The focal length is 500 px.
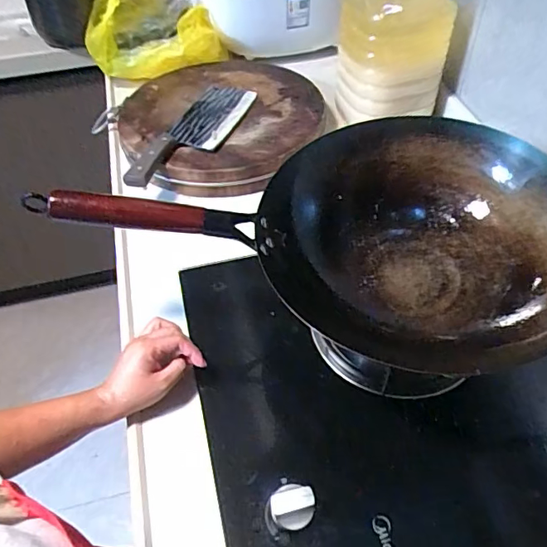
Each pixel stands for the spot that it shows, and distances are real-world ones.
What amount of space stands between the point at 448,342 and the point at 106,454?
0.362m

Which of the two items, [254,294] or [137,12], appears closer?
[254,294]

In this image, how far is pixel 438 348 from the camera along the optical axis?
1.546 ft

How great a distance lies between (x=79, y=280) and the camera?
5.787 ft

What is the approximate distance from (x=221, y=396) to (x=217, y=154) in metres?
0.386

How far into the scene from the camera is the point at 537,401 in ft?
1.727

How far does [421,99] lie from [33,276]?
54.08 inches

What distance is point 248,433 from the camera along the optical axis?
52.6 centimetres

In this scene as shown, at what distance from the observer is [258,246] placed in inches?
19.86

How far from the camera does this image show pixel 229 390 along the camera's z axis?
0.561m

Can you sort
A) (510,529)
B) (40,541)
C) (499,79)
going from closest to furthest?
(40,541) → (510,529) → (499,79)

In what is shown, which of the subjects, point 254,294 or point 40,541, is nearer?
point 40,541

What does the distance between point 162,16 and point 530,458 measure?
99.8 cm

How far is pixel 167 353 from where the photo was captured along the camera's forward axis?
528mm

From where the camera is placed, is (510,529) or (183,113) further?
(183,113)

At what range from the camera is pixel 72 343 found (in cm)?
186.4

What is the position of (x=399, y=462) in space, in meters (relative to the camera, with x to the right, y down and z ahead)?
(0.125, 0.187, 0.497)

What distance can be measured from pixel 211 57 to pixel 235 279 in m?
0.569

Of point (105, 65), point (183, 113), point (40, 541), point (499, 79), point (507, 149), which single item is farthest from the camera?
point (105, 65)

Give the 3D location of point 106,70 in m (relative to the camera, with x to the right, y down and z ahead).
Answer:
(-0.328, -0.398, 0.988)

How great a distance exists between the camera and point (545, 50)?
668 mm

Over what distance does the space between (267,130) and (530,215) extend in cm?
43.8

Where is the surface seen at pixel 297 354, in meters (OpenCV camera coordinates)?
(0.028, 0.094, 0.585)
